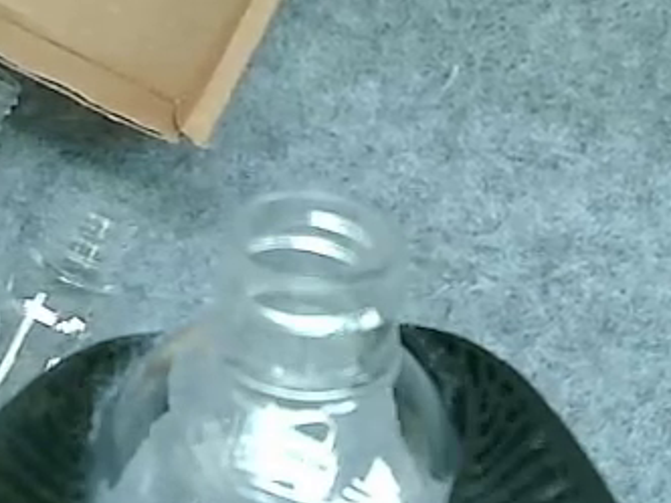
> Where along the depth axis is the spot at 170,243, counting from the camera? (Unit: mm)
I'd estimate 245 millimetres.
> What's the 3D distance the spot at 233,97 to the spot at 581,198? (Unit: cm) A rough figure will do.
approx 10 centimetres
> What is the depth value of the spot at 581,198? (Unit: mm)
Close to 248 millimetres.
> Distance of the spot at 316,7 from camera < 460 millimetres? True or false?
true
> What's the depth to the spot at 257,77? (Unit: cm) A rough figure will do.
It's 24 centimetres away.
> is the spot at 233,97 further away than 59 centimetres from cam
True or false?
false
